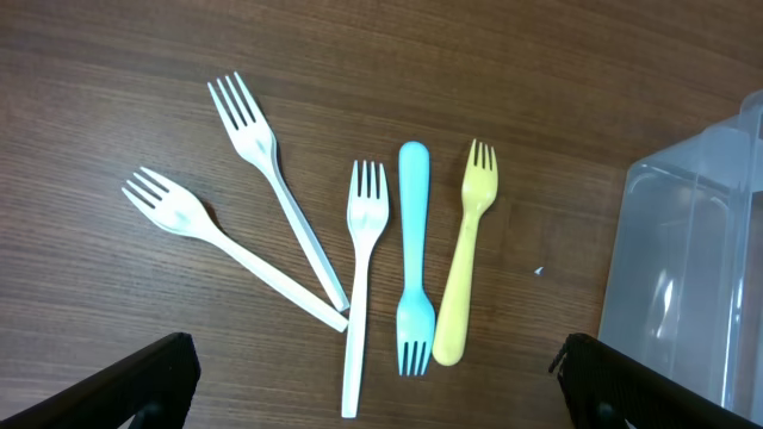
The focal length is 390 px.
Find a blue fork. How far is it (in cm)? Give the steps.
Location: (414, 308)
Edge pixels: (416, 142), (416, 374)
Size in pixels = 374 − 142 = 232 px
Actual size ≈ 15.7 cm
Distance from the camera = focal length × actual size / size in pixels = 390 × 15.7 / 232 = 26.4 cm
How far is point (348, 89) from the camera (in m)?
0.283
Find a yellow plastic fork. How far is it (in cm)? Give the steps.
Location: (481, 178)
Edge pixels: (446, 365), (487, 146)
Size in pixels = √((487 − 446)² + (365 − 146)²) = 223 px
Actual size ≈ 15.7 cm
Distance from the camera = focal length × actual size / size in pixels = 390 × 15.7 / 223 = 27.5 cm
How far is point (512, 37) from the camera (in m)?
0.313
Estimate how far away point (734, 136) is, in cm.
21.8
